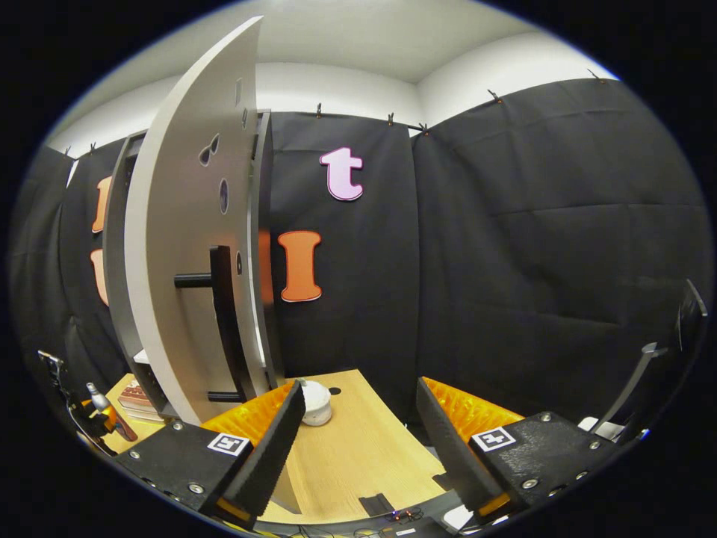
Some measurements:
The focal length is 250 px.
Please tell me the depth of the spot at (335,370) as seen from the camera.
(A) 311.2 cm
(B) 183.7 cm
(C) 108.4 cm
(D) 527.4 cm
(C) 108.4 cm
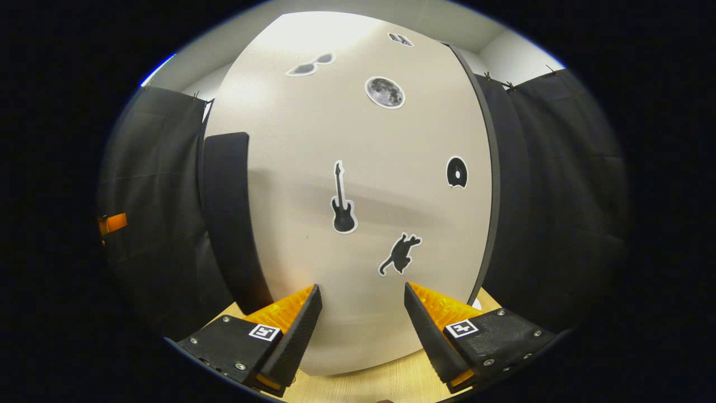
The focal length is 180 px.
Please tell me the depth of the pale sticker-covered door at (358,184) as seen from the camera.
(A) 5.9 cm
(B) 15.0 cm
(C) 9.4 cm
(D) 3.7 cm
(B) 15.0 cm
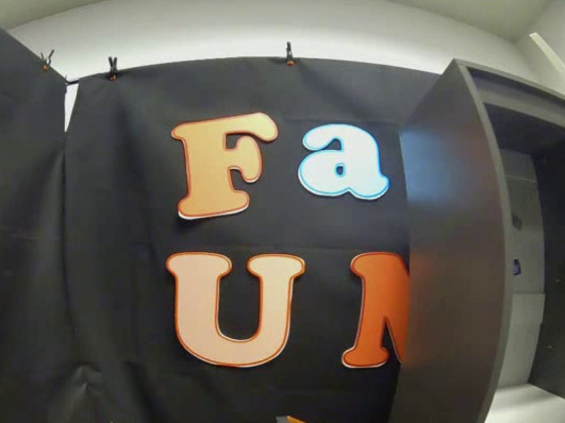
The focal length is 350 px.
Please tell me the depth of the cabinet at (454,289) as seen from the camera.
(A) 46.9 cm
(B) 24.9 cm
(A) 46.9 cm
